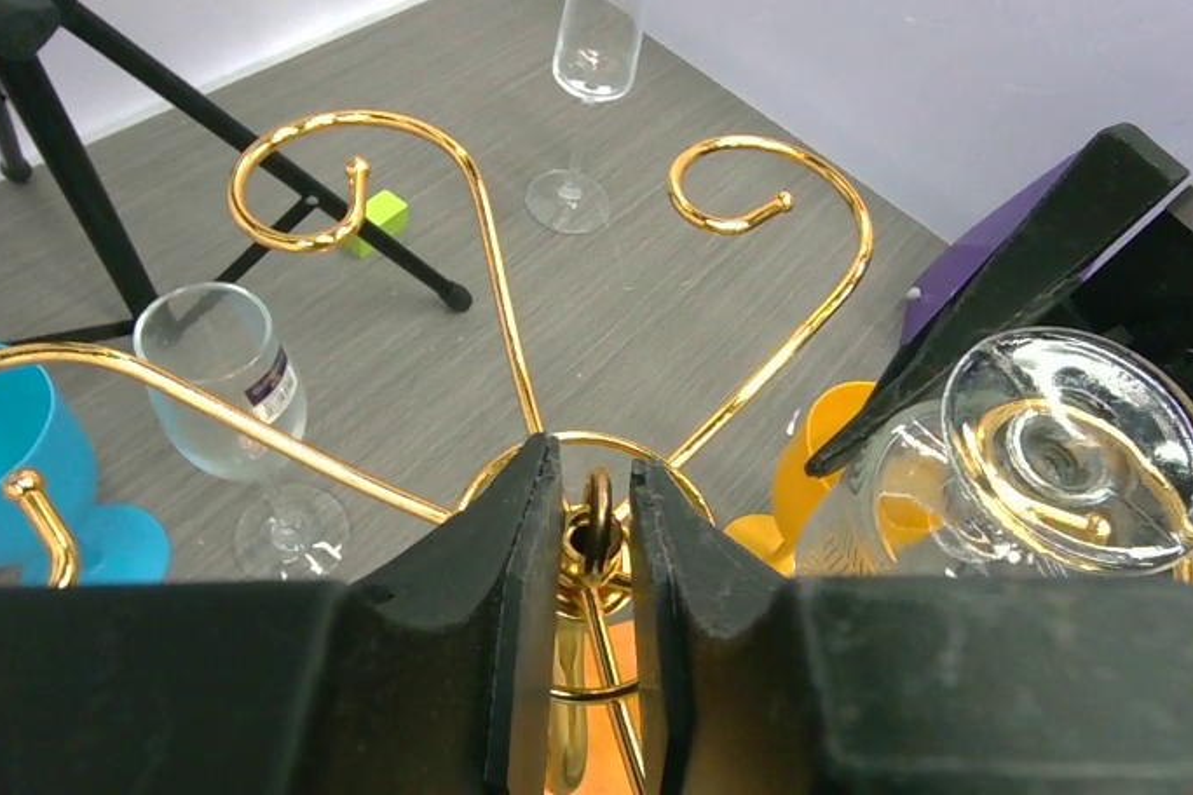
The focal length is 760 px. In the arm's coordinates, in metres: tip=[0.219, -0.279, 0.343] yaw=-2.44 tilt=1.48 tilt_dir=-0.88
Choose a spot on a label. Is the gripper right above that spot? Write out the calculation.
Label: at (272, 393)
Spot straight below the gripper: (499, 745)
Offset right in the picture: about -0.107 m
Offset up in the picture: about 0.095 m
Picture right, in the arm's axes = (cos(yaw), sin(yaw)) = (cos(-2.44), sin(-2.44)) = (-0.764, -0.645)
Picture up, in the arm's axes = (-sin(yaw), cos(yaw)) = (0.645, -0.764)
Move = offset right * picture right + offset up * picture up = -0.107 * (-0.764, -0.645) + 0.095 * (0.645, -0.764) = (0.143, -0.004) m
Goal = tip + move = (0.219, -0.279) + (0.143, -0.004) = (0.362, -0.283) m
Distance to move = sqrt(0.143^2 + (-0.004)^2) = 0.143 m
Lined up (within 0.02 m)? 0.143 >= 0.02, so no
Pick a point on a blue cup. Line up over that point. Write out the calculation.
Blue cup: at (0, 428)
Spot straight below the gripper: (499, 745)
Offset right in the picture: about -0.249 m
Offset up in the picture: about 0.112 m
Picture right, in the arm's axes = (cos(yaw), sin(yaw)) = (cos(-2.44), sin(-2.44)) = (-0.764, -0.645)
Picture up, in the arm's axes = (-sin(yaw), cos(yaw)) = (0.645, -0.764)
Move = offset right * picture right + offset up * picture up = -0.249 * (-0.764, -0.645) + 0.112 * (0.645, -0.764) = (0.262, 0.075) m
Goal = tip + move = (0.219, -0.279) + (0.262, 0.075) = (0.481, -0.204) m
Distance to move = sqrt(0.262^2 + 0.075^2) = 0.273 m
Lined up already (within 0.02 m)? 0.273 >= 0.02, so no
